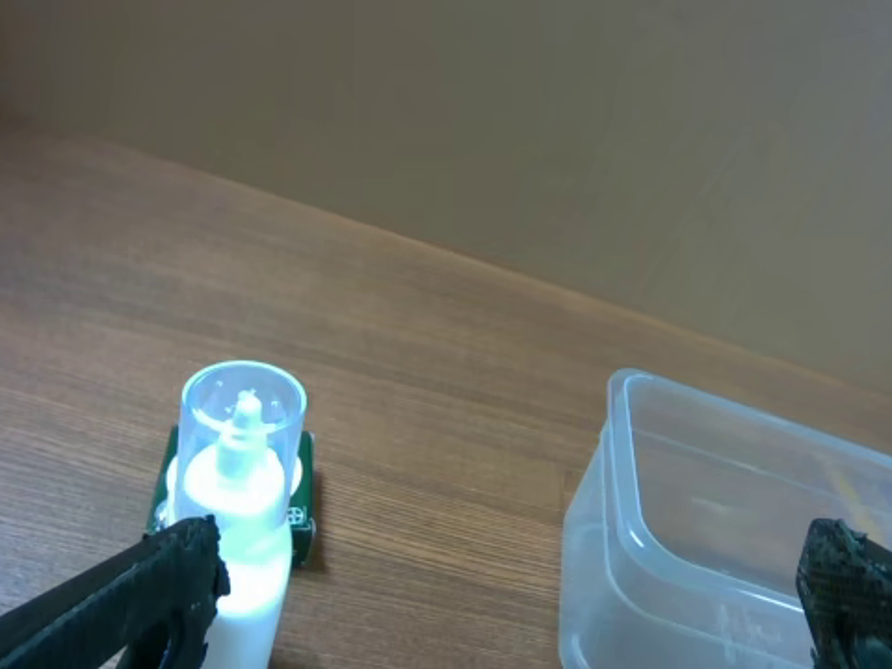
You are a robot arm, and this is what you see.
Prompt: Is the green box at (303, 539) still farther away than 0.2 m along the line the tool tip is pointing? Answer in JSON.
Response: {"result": false}

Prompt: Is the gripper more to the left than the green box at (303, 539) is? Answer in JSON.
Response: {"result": false}

